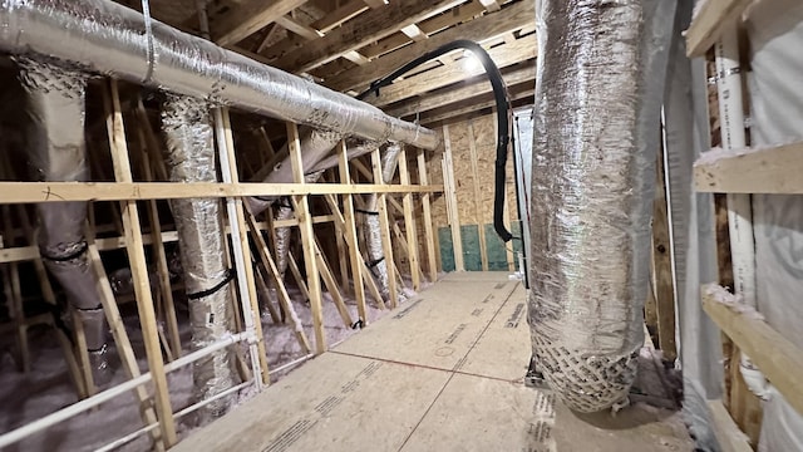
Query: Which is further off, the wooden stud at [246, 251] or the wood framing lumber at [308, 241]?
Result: wood framing lumber
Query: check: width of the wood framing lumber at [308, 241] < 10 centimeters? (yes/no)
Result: Yes
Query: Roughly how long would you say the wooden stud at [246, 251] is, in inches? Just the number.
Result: 67.9
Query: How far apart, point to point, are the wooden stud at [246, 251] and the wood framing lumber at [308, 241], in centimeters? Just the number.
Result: 49.7
